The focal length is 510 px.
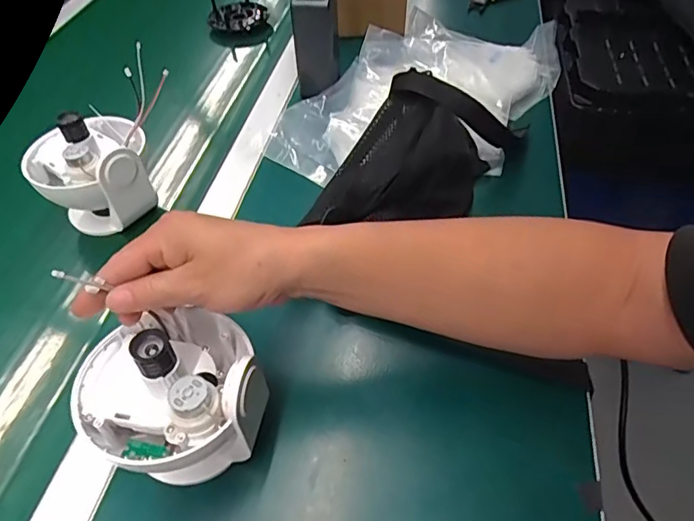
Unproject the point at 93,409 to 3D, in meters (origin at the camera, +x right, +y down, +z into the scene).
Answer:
(-0.165, 0.097, 0.335)

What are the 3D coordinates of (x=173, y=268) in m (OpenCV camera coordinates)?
(-0.108, 0.005, 0.319)

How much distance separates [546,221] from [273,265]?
18.4 centimetres

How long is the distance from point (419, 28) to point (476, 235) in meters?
0.49

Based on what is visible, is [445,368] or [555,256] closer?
[555,256]

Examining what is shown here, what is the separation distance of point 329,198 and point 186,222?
0.20 meters

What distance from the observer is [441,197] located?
1.695 ft

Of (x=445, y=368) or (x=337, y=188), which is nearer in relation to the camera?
(x=445, y=368)

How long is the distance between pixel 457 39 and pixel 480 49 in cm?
3.6

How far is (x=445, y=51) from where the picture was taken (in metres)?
0.66

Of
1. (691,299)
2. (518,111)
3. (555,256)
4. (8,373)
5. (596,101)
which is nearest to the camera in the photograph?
(691,299)

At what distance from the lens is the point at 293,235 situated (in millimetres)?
328

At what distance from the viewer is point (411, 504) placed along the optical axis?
367mm

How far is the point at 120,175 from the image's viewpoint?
48.3 centimetres

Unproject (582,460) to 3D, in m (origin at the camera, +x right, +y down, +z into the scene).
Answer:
(0.174, 0.147, 0.378)

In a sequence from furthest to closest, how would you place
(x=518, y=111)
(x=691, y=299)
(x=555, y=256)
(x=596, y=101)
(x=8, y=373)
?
1. (x=596, y=101)
2. (x=518, y=111)
3. (x=8, y=373)
4. (x=555, y=256)
5. (x=691, y=299)

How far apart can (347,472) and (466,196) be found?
296mm

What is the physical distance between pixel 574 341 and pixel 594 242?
69mm

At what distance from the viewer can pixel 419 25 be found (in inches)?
28.29

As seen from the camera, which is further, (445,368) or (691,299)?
(445,368)

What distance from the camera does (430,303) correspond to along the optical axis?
0.34m

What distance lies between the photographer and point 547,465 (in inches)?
15.13

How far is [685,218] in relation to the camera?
0.81 meters
